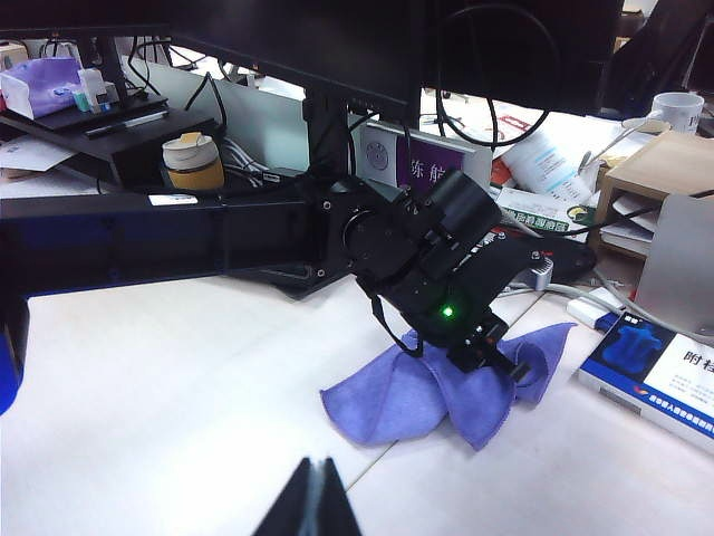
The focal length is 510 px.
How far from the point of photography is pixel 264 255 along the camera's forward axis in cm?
34.0

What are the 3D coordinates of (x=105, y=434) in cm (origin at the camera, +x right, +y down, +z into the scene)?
(-24.9, 16.3, 49.2)

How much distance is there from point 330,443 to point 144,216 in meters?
0.278

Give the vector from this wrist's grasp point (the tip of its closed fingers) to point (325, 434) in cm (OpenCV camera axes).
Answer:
(-2.7, 12.2, 38.3)

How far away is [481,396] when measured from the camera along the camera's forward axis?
47.2 centimetres

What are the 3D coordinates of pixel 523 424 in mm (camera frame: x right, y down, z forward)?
(151, 149, 478)

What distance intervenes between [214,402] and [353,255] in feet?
0.856

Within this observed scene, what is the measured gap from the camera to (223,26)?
0.684 metres

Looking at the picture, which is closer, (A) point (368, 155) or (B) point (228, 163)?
(A) point (368, 155)

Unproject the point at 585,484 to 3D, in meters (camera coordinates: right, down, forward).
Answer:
(0.185, 0.182, 0.427)

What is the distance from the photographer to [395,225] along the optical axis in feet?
1.236

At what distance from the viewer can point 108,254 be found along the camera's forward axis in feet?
0.977

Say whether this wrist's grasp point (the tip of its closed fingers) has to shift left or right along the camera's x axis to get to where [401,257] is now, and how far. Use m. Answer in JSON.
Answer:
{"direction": "right", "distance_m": 0.037}

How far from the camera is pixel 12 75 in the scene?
2.841 feet

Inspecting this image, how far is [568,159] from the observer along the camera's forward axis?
0.707 metres

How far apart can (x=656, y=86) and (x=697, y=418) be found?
4.999ft

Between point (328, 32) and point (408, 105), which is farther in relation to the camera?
point (328, 32)

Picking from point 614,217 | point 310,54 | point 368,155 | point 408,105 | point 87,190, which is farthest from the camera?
point 87,190

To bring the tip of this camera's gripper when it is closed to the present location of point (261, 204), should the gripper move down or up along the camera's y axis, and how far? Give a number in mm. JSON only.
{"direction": "up", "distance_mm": 77}

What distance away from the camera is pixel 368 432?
0.465 meters

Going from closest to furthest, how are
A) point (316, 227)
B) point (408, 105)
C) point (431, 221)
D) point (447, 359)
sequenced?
point (316, 227), point (431, 221), point (408, 105), point (447, 359)

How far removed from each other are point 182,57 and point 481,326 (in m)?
1.444

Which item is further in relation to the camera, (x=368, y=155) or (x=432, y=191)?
(x=368, y=155)

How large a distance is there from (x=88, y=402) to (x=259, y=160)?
0.579 m

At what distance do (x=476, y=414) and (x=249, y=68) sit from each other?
19.79 inches

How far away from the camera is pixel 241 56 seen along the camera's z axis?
66.4cm

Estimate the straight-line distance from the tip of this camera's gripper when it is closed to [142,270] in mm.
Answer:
251
